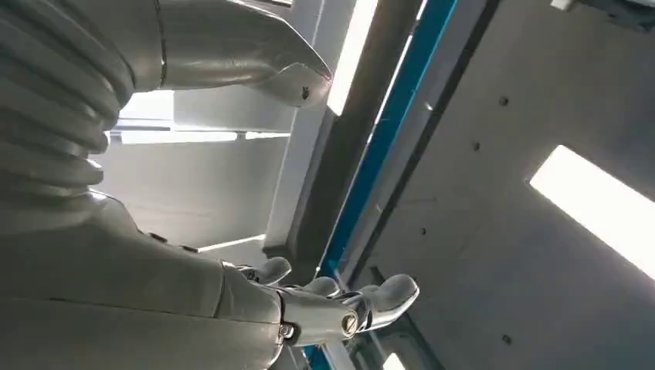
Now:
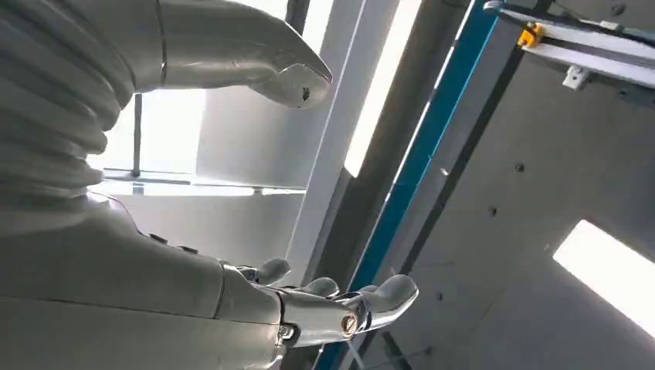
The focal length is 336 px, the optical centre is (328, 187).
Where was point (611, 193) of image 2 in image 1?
[590, 123]
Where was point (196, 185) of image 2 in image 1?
[176, 131]
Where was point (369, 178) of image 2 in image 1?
[353, 116]
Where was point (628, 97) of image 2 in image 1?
[616, 20]
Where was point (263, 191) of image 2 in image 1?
[247, 135]
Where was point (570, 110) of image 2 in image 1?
[557, 38]
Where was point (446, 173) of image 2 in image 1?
[430, 108]
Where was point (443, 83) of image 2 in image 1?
[427, 12]
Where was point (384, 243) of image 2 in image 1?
[369, 180]
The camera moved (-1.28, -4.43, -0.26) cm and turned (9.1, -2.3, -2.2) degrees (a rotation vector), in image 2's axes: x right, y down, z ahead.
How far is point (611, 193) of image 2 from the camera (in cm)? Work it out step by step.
In image 1: (590, 123)
Lens distortion: small
Without the rotation = (590, 123) rotated by (-9.1, 2.3, 2.2) degrees = (609, 186)
Shift in y = 186 - 193 = -7 px, too small to triangulate
Depth by eye ~ 170.5 cm
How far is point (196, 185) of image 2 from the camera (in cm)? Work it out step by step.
In image 1: (176, 131)
Lens distortion: small
Without the rotation = (176, 131) rotated by (-9.1, 2.3, 2.2) degrees = (195, 180)
Shift in y = 180 - 185 = -5 px, too small to triangulate
Depth by eye ~ 288.6 cm
